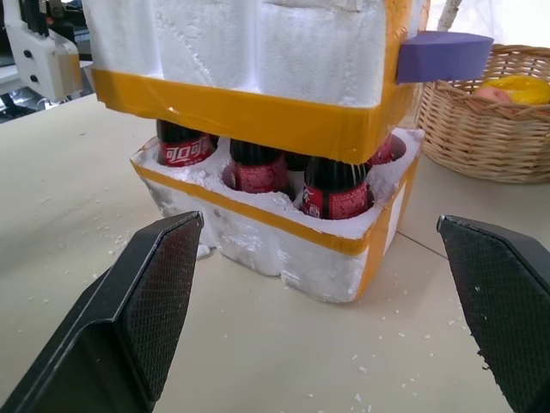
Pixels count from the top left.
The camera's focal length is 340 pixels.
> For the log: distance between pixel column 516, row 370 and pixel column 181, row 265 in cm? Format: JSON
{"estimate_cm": 7.6}
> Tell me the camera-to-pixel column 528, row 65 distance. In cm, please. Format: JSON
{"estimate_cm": 47.9}
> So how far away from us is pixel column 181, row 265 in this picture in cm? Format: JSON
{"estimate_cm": 8.4}
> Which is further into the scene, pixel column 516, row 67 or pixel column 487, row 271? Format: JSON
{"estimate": "pixel column 516, row 67"}
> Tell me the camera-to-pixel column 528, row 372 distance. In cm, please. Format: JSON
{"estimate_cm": 6.5}
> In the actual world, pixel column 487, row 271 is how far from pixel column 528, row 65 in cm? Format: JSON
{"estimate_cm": 55.6}
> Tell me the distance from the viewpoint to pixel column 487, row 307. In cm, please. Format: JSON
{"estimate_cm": 7.7}
